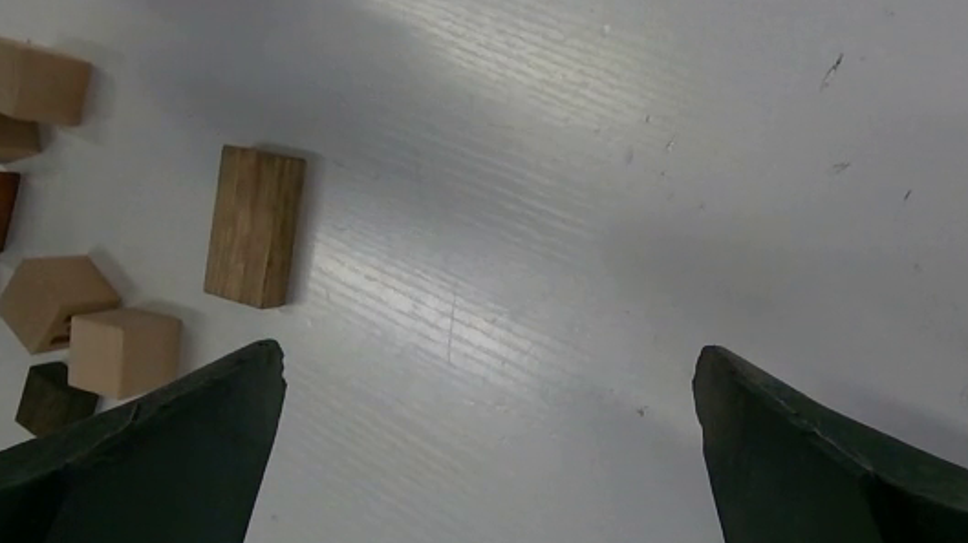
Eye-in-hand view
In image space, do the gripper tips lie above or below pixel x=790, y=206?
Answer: Below
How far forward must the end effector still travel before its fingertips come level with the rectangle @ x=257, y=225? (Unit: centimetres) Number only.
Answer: 10.5
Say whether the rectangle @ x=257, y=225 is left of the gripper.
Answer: Yes
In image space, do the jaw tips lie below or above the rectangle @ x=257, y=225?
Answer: Below
